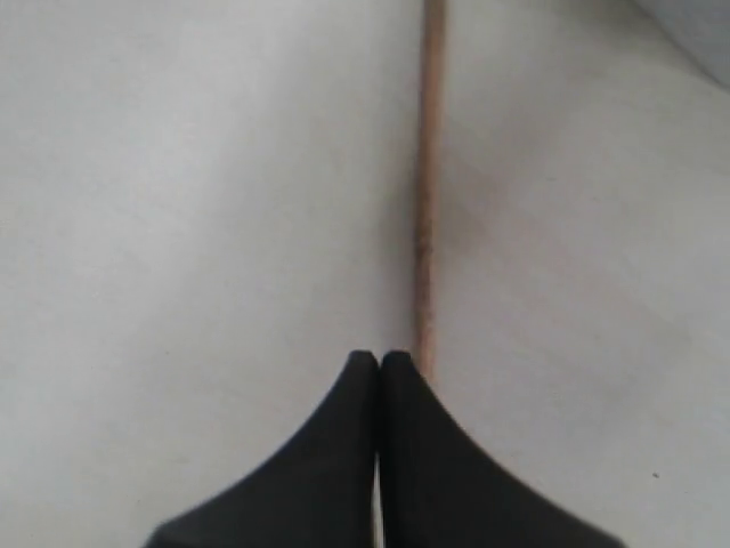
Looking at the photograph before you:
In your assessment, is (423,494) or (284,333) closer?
(423,494)

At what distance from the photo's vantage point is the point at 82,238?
0.558 ft

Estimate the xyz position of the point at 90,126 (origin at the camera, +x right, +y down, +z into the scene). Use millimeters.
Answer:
(-77, -35, 159)

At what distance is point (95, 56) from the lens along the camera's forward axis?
15.3 centimetres

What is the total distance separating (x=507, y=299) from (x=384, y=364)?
8.5 centimetres

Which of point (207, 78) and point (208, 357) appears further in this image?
point (208, 357)

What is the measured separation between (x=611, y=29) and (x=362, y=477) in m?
0.14

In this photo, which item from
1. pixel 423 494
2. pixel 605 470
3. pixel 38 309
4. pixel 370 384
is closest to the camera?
pixel 423 494

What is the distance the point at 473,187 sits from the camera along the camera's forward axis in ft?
0.56

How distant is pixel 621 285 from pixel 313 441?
137 mm

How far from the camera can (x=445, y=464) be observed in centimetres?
7.4

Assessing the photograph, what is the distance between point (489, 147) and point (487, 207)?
18 mm

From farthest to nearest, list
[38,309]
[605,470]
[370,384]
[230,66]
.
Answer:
[605,470]
[38,309]
[230,66]
[370,384]

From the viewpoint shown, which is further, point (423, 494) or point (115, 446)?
point (115, 446)

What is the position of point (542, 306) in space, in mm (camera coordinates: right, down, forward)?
(58, 18, 183)

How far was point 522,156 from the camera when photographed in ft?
0.55

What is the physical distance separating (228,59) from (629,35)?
0.363 ft

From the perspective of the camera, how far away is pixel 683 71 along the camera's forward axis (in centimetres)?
16.1

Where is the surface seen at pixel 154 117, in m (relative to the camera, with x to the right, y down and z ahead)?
(-0.059, -0.038, 0.159)

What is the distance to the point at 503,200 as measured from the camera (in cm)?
17.1

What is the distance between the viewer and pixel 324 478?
6.9 cm

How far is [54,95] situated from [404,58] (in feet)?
0.32

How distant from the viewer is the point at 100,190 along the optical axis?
165mm
